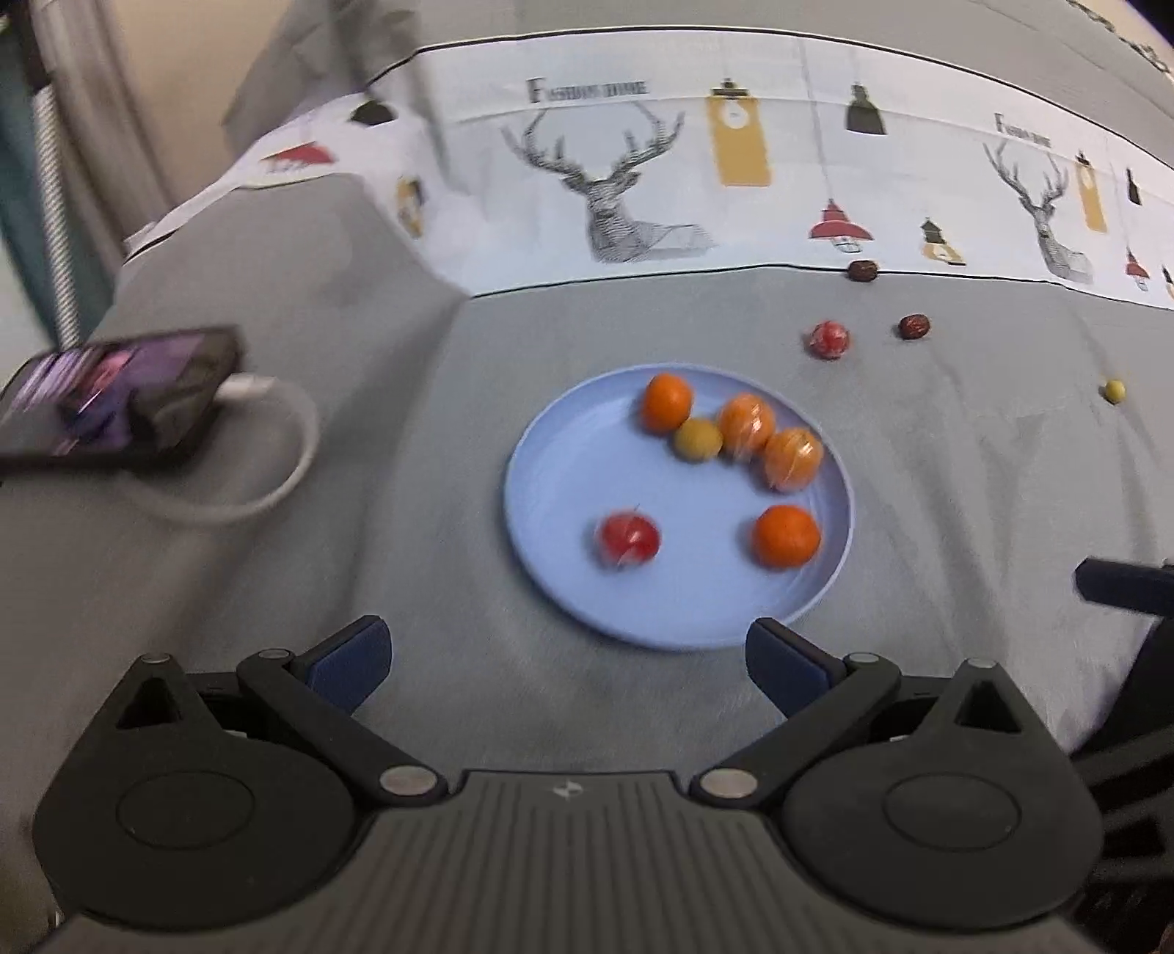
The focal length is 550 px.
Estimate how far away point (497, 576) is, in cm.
28.7
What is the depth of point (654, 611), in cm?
27.3
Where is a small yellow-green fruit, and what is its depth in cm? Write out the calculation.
Position in the image: (698, 439)
Opposite edges: (673, 439), (722, 439)
Span in pixels = 722 - 673 = 49 px
True span ≈ 3.0 cm
Depth = focal length · true span / span in pixels = 550 · 3.0 / 49 = 33.7 cm
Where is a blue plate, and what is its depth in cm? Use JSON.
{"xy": [585, 459], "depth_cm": 33.4}
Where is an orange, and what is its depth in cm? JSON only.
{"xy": [789, 538], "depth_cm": 27.0}
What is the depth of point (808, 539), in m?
0.271
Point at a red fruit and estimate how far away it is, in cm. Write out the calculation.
Position in the image: (629, 538)
Opposite edges: (597, 539), (660, 539)
Span in pixels = 660 - 597 = 63 px
True span ≈ 3.3 cm
Depth = focal length · true span / span in pixels = 550 · 3.3 / 63 = 28.8 cm
